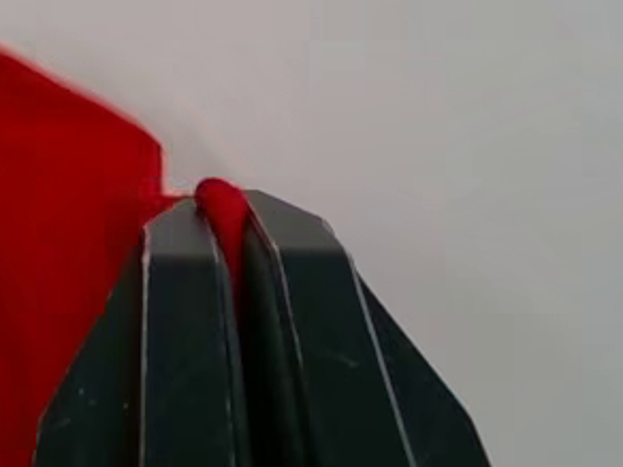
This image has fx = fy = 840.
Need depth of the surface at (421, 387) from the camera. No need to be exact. The surface at (421, 387) sits about 7 centimetres away.
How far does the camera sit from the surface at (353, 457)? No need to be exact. Somewhere near 6 centimetres.
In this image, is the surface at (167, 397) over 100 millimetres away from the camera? no
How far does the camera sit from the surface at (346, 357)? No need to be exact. Maybe 7 centimetres.
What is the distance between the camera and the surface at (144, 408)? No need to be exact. Depth: 6 centimetres.
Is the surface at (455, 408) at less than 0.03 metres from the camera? no
